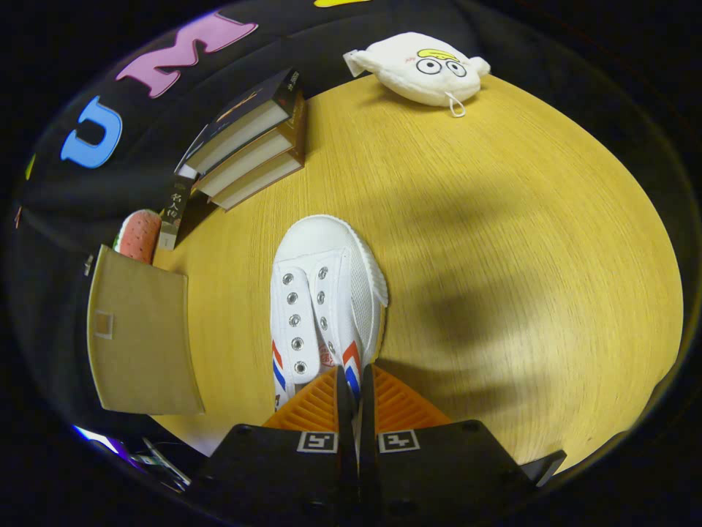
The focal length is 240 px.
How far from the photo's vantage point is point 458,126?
206 millimetres

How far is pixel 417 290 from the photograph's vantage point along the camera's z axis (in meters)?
0.18

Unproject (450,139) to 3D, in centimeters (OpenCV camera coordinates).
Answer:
(10.2, -15.1, 20.5)

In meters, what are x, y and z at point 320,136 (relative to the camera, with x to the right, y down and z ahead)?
(-0.047, -0.221, 0.314)

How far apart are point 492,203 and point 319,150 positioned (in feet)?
0.79

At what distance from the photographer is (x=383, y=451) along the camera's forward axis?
0.171ft

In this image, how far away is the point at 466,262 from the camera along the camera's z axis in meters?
0.16

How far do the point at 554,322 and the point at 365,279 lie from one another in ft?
0.47

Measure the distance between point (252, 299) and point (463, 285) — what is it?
0.722 ft

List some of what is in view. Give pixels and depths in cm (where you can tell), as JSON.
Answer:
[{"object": "storage box", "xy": [139, 337]}, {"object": "white shoe", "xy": [327, 293], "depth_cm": 15.0}]

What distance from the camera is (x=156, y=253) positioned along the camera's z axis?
1.757ft

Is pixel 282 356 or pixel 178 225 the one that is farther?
pixel 178 225

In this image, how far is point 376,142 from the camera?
9.94 inches

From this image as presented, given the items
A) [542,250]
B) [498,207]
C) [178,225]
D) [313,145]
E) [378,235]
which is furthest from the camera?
[178,225]

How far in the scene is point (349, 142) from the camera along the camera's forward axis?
27.5 centimetres

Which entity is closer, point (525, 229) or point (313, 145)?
point (525, 229)

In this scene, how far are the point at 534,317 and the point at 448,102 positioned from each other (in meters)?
0.27

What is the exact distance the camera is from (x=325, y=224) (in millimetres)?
177
